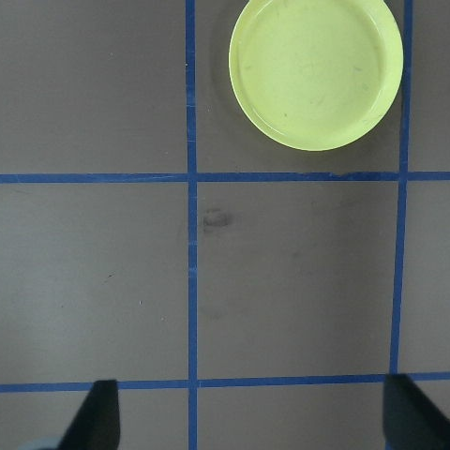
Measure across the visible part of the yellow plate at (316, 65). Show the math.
Actual size ≈ 18.3 cm
Edges: (230, 75), (400, 75)
Size in the image = 400 - 230 = 170 px
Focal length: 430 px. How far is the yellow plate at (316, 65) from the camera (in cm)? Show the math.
Distance = focal length × actual size / size in the image = 430 × 18.3 / 170 = 46.3 cm
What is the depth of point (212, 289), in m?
0.497
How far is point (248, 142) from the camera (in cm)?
47.9
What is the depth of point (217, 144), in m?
0.477
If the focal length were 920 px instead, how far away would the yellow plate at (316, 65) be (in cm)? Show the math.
Distance = focal length × actual size / size in the image = 920 × 18.3 / 170 = 99.0 cm
